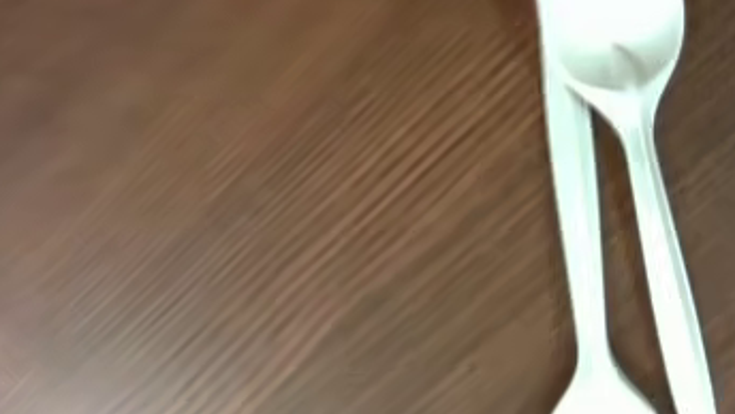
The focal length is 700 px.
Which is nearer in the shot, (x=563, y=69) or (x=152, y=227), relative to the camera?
(x=563, y=69)

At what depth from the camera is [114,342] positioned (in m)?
0.216

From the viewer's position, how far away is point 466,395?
197 mm

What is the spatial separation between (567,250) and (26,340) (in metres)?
0.160

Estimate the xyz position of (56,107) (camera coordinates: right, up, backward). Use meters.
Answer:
(-0.087, 0.028, -0.213)

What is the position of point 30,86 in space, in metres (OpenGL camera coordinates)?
(-0.095, 0.035, -0.214)

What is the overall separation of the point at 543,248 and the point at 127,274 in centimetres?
12.0

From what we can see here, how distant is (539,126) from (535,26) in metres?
0.027

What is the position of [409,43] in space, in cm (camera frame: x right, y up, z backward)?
(1.2, 4.5, -19.1)

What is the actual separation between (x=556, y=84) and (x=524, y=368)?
80 mm

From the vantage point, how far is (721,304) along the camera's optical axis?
7.11 inches

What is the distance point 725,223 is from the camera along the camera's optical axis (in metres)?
0.179

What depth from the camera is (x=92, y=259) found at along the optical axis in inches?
8.46

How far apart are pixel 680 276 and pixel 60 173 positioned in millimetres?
179

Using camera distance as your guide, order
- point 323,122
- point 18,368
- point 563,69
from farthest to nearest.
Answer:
point 18,368, point 323,122, point 563,69

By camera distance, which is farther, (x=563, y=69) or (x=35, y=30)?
(x=35, y=30)

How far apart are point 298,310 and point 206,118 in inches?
2.38

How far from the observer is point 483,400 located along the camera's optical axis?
0.196 metres

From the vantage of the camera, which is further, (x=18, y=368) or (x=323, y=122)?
(x=18, y=368)

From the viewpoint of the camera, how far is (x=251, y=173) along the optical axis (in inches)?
8.01

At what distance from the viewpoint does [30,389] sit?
0.222 meters

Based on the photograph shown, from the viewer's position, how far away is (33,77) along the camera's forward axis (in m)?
0.214

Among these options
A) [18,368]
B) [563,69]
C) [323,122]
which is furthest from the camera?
[18,368]
